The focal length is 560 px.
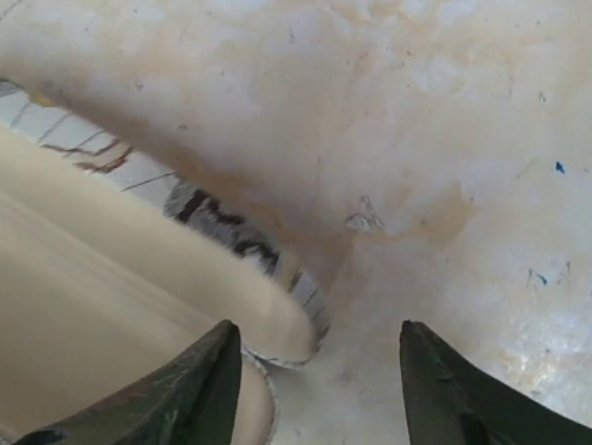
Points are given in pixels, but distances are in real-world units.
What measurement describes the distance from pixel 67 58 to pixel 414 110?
122mm

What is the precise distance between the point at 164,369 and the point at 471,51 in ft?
0.428

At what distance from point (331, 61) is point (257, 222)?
0.188 ft

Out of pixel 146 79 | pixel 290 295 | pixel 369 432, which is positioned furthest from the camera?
pixel 146 79

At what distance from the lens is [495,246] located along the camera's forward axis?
6.57 inches

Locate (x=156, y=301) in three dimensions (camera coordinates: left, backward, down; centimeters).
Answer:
(4.6, -18.7, 2.7)

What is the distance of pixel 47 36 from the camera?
20.5 cm

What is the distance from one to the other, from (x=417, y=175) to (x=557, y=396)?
8.0 cm

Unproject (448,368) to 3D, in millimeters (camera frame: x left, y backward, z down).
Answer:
(-30, -105, 28)

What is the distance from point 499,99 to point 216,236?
99mm

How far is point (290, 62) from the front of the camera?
0.184 m

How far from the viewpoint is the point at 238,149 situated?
0.614 feet

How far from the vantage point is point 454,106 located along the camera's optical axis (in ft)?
0.564

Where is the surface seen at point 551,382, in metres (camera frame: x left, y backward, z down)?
(-0.078, -0.161, 0.049)

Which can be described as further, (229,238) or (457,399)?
(229,238)

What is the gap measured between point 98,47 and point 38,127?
0.070 m

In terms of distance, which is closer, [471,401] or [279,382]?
[471,401]

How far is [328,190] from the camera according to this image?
0.589ft

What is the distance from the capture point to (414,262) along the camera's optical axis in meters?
0.172

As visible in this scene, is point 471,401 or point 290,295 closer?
point 471,401

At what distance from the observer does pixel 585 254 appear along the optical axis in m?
0.161

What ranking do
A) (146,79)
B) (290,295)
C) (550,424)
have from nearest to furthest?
(550,424) < (290,295) < (146,79)

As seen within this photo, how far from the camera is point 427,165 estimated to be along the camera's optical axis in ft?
0.567
